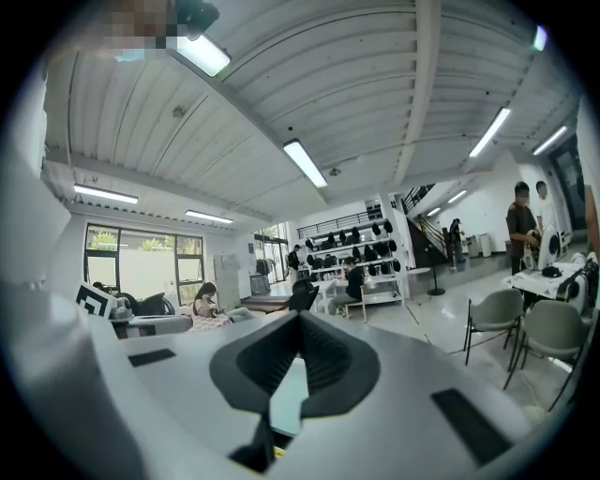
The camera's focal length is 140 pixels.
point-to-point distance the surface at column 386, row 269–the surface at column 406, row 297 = 0.88 m
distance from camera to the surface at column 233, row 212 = 3.33 m
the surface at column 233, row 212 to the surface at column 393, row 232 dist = 3.77 m
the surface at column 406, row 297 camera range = 2.62 m
